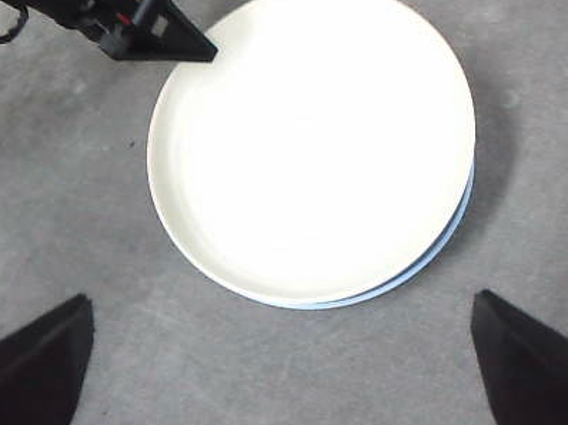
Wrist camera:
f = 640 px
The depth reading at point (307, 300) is 367 mm.
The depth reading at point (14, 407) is 95 mm.
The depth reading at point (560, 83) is 435 mm.
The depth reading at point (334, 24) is 412 mm.
